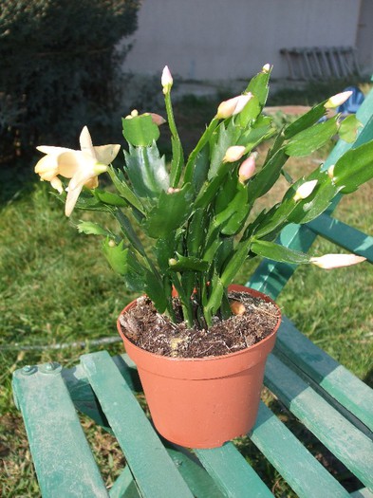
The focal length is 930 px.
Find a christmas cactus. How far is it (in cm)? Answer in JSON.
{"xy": [206, 195], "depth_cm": 66.7}
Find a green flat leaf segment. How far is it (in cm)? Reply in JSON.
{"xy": [278, 252], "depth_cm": 67.7}
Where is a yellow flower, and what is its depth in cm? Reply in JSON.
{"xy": [75, 166], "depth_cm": 63.6}
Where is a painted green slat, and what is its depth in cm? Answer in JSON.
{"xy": [56, 436], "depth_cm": 72.2}
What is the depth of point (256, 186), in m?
0.691
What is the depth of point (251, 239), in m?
0.688
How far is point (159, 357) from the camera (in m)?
0.689
